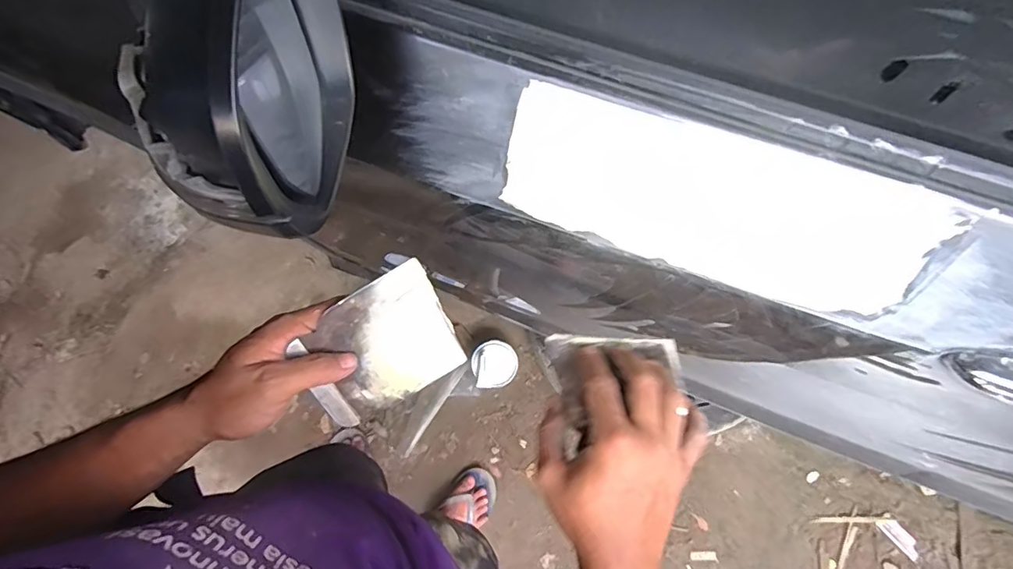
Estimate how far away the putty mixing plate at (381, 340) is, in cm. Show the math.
Edges: (313, 394), (447, 316)
True size ≈ 12.6 cm
Size in pixels = √((447 − 313)² + (394 − 316)²) = 155 px
Focal length ≈ 510 px
Depth = focal length × true size ÷ size in pixels = 510 × 12.6 ÷ 155 = 41.5 cm
